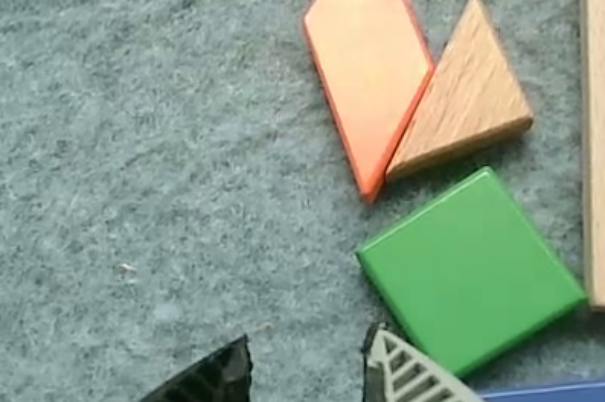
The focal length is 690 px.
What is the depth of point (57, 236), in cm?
18.1
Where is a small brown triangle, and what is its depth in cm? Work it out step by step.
Pixel: (464, 98)
Edges: (429, 85), (522, 130)
Size in pixels = sqrt((522 - 429)^2 + (130 - 85)^2) = 103 px
True size ≈ 2.3 cm
Depth = focal length * true size / size in pixels = 690 * 2.3 / 103 = 15.4 cm
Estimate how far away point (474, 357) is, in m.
0.142
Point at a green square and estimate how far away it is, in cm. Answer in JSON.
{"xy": [471, 271], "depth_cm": 14.6}
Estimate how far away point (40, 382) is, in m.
0.172
